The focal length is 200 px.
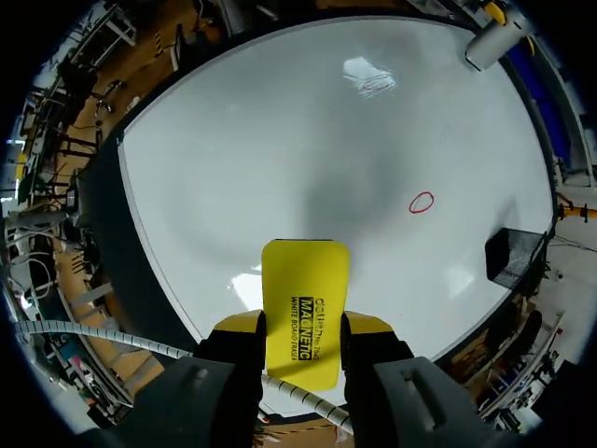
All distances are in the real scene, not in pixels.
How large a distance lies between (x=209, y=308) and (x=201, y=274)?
0.154ft

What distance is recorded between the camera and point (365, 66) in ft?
0.603

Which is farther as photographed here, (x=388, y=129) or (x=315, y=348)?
(x=388, y=129)

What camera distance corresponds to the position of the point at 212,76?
0.618 ft

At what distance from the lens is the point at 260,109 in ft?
0.637

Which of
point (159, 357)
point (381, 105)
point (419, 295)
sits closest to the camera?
point (381, 105)

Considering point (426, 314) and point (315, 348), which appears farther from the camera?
point (426, 314)

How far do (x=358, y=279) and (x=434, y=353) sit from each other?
21.7 cm

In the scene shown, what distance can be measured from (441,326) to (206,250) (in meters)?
0.349

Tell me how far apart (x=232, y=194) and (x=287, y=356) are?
0.554 ft

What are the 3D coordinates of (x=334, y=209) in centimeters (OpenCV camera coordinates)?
(3.3, -2.0, 20.5)

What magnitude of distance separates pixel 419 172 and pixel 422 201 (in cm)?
3.5

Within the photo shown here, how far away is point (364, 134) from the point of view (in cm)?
19.5

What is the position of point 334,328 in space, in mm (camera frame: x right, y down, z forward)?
(18, 57, 102)

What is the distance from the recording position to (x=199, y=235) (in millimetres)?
210

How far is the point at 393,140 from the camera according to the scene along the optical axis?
0.195 meters

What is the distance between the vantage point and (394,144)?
0.641 feet

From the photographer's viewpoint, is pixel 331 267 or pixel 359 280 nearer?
pixel 331 267

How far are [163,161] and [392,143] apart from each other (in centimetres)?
28.8

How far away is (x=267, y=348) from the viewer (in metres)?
0.100

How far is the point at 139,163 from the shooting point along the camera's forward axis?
7.95 inches

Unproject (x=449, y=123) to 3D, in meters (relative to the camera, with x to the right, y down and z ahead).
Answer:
(0.203, -0.146, 0.188)

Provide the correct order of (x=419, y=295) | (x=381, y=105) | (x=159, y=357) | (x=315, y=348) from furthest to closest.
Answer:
(x=159, y=357), (x=419, y=295), (x=381, y=105), (x=315, y=348)
